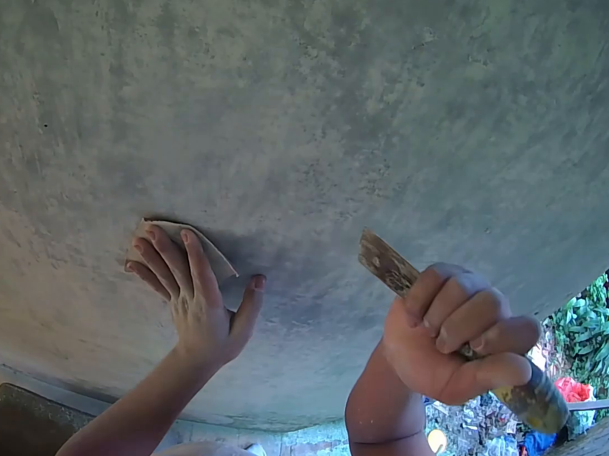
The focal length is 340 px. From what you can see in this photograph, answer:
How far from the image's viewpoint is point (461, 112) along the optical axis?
20.0 centimetres

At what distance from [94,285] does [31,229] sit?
0.113 m

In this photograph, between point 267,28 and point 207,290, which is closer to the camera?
point 267,28

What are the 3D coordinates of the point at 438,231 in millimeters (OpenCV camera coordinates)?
(122, 3, 291)

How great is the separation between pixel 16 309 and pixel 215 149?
544 millimetres

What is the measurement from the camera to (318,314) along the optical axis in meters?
0.399

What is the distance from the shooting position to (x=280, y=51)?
16.8 centimetres

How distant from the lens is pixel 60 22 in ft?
0.430

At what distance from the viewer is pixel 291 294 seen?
361mm

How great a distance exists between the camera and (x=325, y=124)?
0.207 meters

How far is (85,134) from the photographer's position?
0.642 ft

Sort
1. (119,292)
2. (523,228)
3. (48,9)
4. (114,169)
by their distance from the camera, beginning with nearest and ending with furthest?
(48,9) < (114,169) < (523,228) < (119,292)

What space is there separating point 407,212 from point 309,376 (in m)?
0.457

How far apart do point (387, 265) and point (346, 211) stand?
5.8 centimetres

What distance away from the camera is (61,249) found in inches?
11.61

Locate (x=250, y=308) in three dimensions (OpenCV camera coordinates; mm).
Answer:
(-50, 78, 319)

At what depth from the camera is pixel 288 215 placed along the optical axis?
0.268 m

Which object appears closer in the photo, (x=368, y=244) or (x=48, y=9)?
(x=48, y=9)

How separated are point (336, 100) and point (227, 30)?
0.247 feet

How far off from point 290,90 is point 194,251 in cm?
16.1

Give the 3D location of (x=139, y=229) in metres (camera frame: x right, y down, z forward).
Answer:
(-0.144, 0.001, 0.274)

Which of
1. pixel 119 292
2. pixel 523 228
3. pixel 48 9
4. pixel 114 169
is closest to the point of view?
pixel 48 9

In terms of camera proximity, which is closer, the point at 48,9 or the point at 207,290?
the point at 48,9
